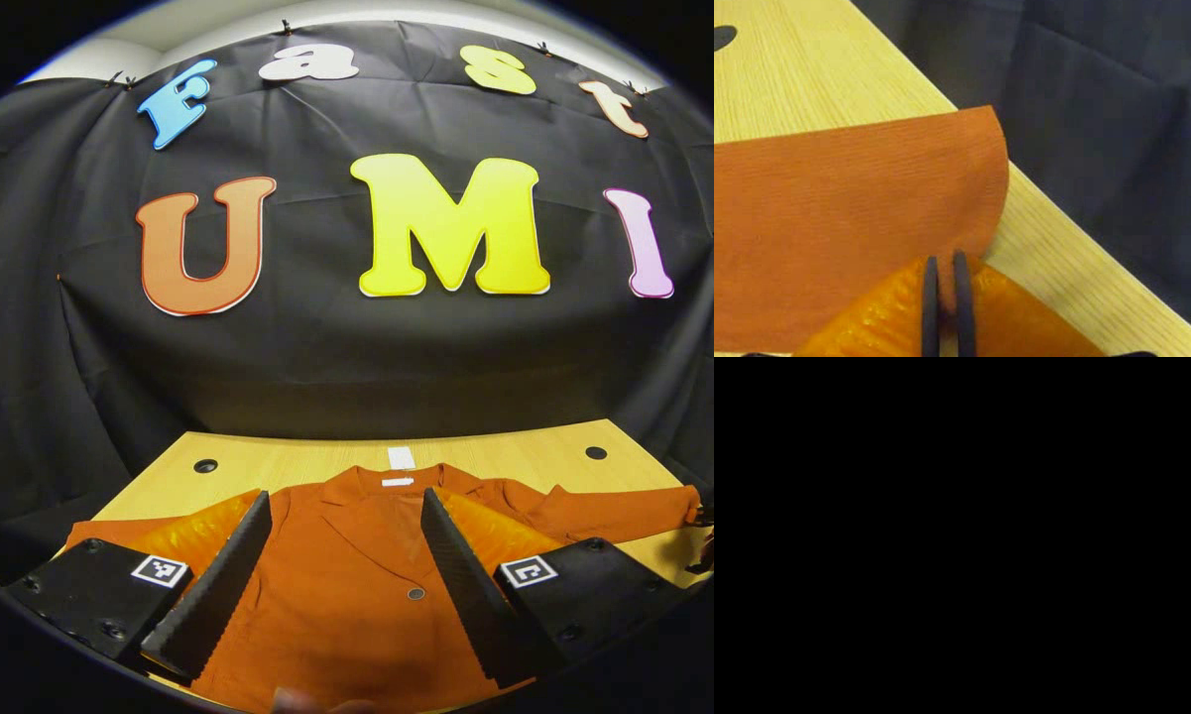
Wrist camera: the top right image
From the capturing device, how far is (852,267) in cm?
15.8

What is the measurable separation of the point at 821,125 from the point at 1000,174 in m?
0.106

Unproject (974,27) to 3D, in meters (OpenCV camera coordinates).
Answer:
(0.036, -0.268, 0.571)

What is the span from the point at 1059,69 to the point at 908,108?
0.424m

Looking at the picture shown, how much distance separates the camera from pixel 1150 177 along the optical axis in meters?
0.563

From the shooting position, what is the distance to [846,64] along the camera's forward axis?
250mm

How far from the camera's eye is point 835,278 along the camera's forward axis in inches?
6.10

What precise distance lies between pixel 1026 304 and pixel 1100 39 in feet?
1.629

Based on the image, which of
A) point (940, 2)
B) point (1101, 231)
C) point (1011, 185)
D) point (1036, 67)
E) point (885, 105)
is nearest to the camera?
point (1011, 185)

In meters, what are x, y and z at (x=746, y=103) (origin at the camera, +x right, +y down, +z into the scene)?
(-0.135, -0.050, 0.226)

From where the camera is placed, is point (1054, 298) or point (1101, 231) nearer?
point (1054, 298)

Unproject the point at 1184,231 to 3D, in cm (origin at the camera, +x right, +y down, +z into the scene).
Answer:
(38.3, 12.2, 57.0)

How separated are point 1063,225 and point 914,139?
9.0 centimetres

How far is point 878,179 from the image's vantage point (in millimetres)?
186

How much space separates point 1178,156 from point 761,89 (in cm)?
54.1

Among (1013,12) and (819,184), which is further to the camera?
(1013,12)

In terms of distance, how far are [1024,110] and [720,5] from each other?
19.98 inches

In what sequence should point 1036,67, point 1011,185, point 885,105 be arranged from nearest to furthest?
point 1011,185 → point 885,105 → point 1036,67

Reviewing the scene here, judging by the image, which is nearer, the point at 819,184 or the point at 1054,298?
the point at 1054,298

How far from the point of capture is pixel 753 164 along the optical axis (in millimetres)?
193

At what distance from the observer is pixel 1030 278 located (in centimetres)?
15.1

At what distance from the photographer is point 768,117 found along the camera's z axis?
0.216m

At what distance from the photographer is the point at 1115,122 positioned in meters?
0.554
